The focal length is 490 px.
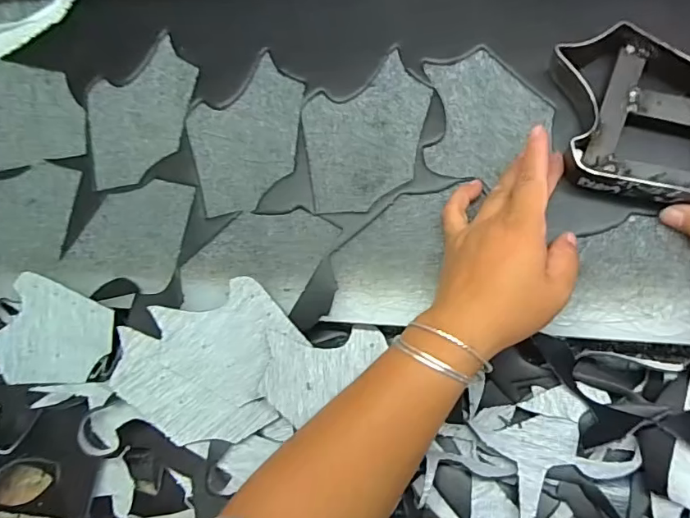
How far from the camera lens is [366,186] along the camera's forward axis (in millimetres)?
400

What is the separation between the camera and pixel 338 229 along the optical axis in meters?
0.40

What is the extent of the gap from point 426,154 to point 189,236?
21.1 centimetres

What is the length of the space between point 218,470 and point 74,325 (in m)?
0.18

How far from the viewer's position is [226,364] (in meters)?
0.40

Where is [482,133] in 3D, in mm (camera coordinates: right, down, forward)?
(110, -99, 387)

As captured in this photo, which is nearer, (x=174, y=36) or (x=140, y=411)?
(x=140, y=411)

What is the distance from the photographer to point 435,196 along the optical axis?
0.39 m

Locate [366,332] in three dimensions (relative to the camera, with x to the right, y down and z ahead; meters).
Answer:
(0.018, 0.061, 0.400)

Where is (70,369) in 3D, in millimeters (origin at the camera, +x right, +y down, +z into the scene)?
(-245, 100, 447)

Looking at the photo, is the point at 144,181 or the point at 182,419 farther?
the point at 144,181

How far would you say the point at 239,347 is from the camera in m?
0.40

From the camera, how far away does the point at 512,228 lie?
0.31 m

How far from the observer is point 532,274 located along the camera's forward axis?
30.2 centimetres

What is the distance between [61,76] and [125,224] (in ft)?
0.53

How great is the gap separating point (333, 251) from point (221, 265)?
97 mm

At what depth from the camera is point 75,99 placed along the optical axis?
473 mm

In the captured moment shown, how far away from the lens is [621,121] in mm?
346

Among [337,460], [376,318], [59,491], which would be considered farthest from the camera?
[59,491]

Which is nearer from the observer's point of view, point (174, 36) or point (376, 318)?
point (376, 318)

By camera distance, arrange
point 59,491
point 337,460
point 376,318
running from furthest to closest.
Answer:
point 59,491
point 376,318
point 337,460

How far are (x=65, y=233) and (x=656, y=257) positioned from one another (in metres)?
0.49

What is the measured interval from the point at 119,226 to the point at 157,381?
142 mm
